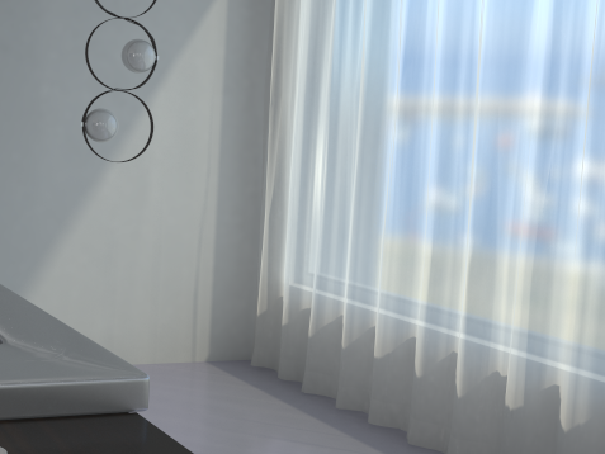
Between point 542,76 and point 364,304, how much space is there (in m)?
1.61

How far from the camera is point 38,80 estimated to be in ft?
19.2

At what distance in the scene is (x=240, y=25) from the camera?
6337 millimetres

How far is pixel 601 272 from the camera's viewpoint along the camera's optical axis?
3.87m

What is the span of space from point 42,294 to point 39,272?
123 mm

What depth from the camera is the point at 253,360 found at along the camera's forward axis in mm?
6251

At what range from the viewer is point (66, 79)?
19.4ft

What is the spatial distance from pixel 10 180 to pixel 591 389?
3.27 meters

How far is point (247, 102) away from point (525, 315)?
2696 mm

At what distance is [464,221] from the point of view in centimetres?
466

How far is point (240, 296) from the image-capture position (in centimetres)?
649

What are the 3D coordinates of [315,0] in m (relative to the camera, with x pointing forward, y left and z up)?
(5.78, -0.07, 1.16)

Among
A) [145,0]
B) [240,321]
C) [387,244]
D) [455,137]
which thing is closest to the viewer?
[455,137]

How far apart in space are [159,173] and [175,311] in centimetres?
78

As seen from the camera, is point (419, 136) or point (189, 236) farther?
point (189, 236)

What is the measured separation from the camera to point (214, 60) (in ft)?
20.6

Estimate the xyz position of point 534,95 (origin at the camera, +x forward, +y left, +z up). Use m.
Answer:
(4.24, -0.88, 0.50)

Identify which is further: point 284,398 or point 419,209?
point 284,398

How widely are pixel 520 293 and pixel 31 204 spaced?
2.82 metres

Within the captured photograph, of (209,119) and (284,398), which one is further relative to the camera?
(209,119)

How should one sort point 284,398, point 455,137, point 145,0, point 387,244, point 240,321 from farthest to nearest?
point 240,321 > point 145,0 > point 284,398 > point 387,244 > point 455,137

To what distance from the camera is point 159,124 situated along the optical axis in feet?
20.2

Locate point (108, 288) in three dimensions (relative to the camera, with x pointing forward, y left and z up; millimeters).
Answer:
(6128, 1053, -335)
